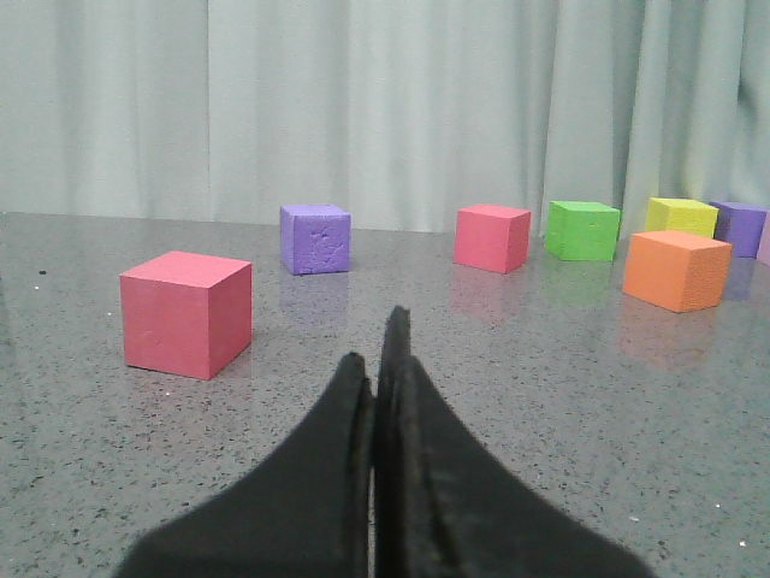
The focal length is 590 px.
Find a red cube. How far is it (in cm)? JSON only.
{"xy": [185, 301], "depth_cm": 35.3}
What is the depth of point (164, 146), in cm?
75.8
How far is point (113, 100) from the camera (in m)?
0.744
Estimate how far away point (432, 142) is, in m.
0.765
